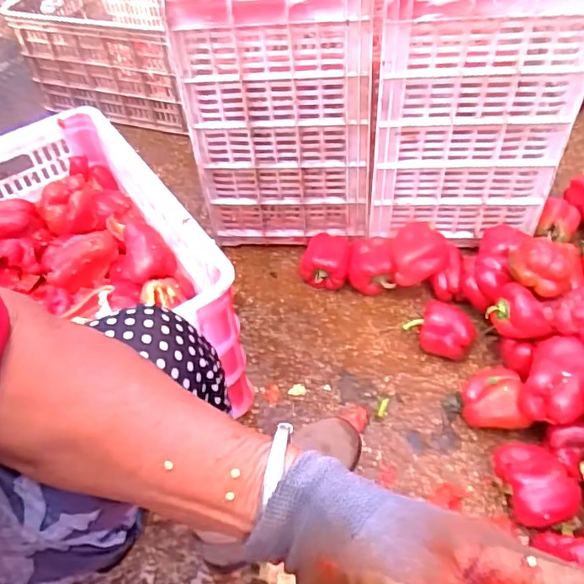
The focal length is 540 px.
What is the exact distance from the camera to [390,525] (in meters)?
0.25

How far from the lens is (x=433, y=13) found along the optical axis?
0.68 meters

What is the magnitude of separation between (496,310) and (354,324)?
9.49 inches

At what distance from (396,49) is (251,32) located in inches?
8.12

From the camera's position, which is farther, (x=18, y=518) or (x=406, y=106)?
(x=406, y=106)

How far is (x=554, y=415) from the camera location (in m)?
0.72

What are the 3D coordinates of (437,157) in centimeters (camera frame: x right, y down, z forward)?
(23.5, -21.9, 86.8)

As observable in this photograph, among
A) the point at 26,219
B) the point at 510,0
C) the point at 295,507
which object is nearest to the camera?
the point at 295,507

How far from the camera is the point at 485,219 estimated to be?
0.97 meters

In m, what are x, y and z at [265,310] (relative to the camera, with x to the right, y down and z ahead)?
(-0.048, 0.031, 0.984)

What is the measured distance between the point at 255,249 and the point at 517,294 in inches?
19.68

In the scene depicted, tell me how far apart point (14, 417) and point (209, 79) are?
63.9 centimetres

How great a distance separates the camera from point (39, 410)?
28.7cm

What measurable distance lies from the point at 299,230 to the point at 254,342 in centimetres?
23.2

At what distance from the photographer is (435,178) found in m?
0.91

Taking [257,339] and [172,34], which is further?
[257,339]

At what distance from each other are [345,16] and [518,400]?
1.832 feet

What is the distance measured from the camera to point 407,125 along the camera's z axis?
2.670 feet

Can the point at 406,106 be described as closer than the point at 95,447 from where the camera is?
No

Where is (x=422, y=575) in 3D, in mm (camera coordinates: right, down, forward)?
(51, 109, 234)

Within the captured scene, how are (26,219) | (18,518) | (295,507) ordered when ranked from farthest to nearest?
(26,219)
(18,518)
(295,507)

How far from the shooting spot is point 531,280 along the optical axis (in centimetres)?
79.3

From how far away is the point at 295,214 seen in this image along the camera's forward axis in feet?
3.26
